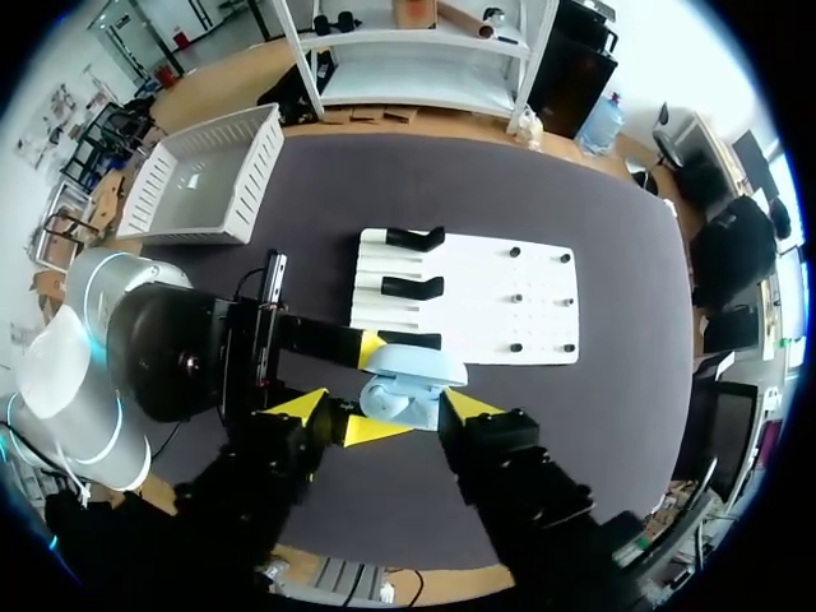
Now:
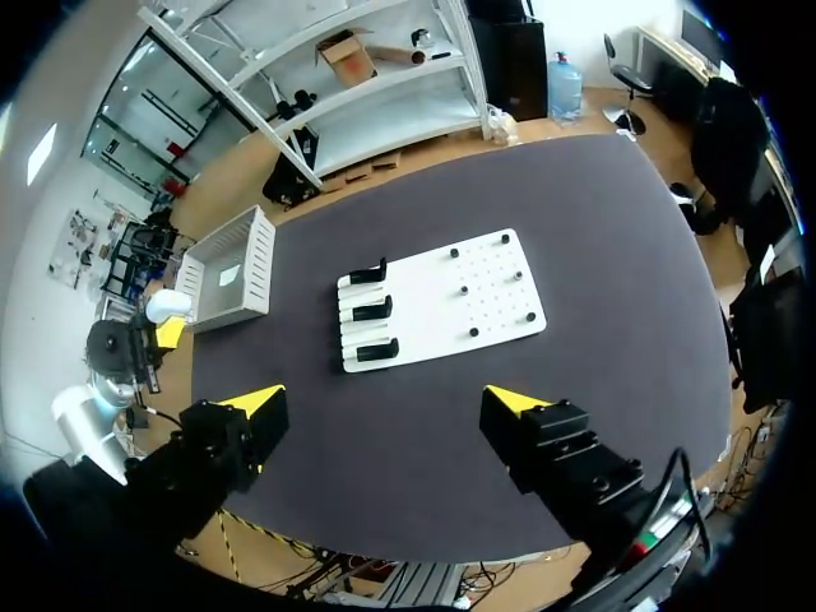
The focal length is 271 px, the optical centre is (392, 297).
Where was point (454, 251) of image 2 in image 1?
[515, 250]
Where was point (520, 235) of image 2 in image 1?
[576, 260]
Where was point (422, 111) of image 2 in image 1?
[456, 81]
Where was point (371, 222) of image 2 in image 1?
[420, 175]
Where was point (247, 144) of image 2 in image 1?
[257, 52]
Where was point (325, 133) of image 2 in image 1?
[347, 63]
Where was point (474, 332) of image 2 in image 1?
[517, 347]
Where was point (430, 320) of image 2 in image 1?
[472, 320]
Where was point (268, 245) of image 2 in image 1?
[271, 156]
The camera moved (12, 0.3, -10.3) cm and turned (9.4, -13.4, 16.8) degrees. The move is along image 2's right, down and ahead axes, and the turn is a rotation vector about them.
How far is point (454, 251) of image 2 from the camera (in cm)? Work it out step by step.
Same point in image 1: (515, 250)
Lens distortion: too large to triangulate
Depth: about 38.5 cm
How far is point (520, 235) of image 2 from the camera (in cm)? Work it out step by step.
Same point in image 1: (576, 260)
Lens distortion: too large to triangulate
Depth: about 36.9 cm
